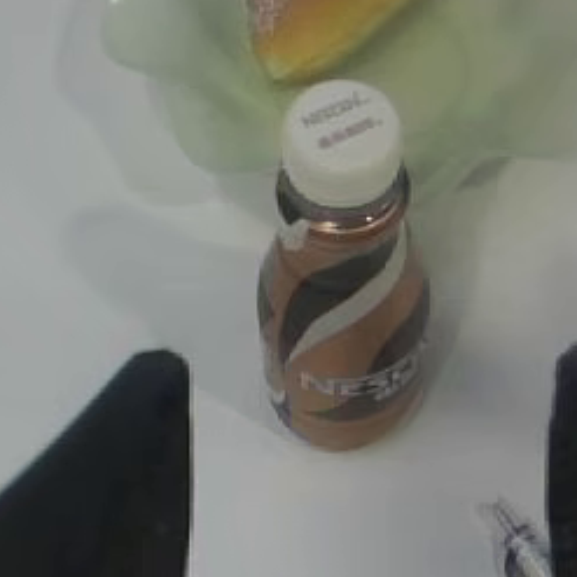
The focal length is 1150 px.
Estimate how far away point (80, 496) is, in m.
0.088
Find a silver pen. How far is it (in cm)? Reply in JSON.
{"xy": [522, 550], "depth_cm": 38.8}
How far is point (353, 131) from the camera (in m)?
0.297
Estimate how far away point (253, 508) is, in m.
0.404
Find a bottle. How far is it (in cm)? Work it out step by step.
Location: (344, 293)
Edge pixels: (262, 265), (419, 265)
Span in the image = 419 - 262 = 157 px
True span ≈ 4.7 cm
Depth = focal length × true span / span in the image = 1150 × 4.7 / 157 = 34.4 cm
